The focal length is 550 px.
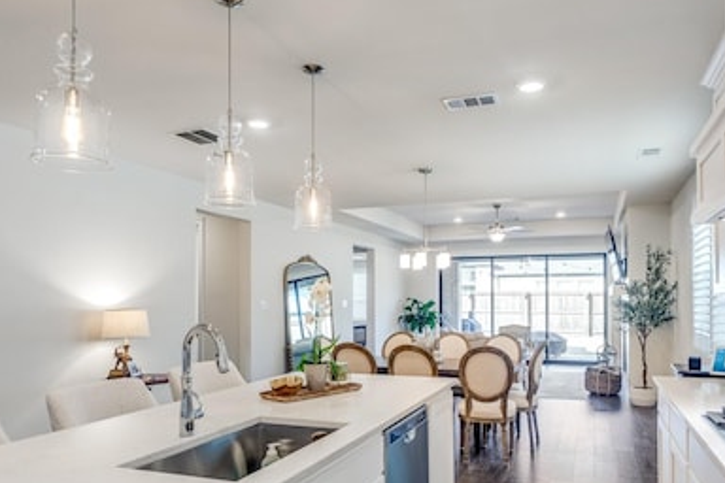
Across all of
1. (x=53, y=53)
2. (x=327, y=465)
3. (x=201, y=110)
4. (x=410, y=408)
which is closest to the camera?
(x=327, y=465)

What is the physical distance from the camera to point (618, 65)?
307 centimetres

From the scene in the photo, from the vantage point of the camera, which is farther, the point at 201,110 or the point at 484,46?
the point at 201,110

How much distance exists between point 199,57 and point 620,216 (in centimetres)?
715

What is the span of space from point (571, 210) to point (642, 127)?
17.8 feet

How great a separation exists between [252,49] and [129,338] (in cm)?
302

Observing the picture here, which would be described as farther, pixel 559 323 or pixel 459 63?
pixel 559 323

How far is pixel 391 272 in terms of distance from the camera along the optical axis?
1145 cm

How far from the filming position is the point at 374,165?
5.28 meters

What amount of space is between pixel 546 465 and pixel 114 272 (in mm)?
4073

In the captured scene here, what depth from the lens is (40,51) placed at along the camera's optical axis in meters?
3.07

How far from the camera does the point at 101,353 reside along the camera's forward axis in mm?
4782

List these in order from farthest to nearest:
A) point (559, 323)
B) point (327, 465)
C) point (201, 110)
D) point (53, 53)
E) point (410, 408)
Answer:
point (559, 323), point (201, 110), point (53, 53), point (410, 408), point (327, 465)

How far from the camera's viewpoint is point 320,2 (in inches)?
99.5

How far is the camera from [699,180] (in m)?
2.29

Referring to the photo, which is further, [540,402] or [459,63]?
[540,402]

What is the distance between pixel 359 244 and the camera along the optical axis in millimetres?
10022

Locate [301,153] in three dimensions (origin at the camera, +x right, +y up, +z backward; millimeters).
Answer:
(-518, 742, -4928)

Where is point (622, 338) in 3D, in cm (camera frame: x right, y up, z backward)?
(437, -164, -897)

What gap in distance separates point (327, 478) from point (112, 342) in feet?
12.4

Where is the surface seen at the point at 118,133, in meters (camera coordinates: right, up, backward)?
(-1.84, 0.80, -4.41)

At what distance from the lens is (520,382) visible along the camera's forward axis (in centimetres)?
612

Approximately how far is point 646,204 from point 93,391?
685 cm
